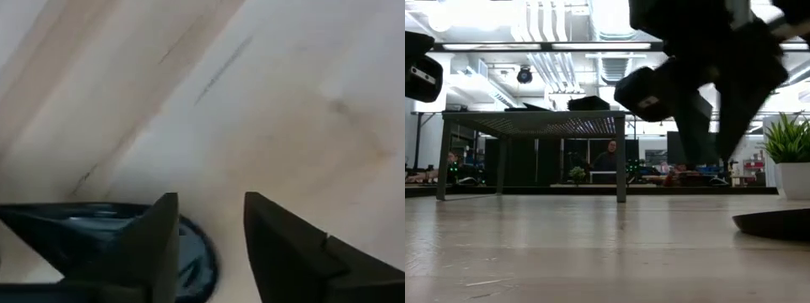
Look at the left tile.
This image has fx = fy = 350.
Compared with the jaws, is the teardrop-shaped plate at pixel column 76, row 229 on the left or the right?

left

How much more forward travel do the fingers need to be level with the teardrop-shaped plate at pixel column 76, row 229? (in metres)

0.036 m

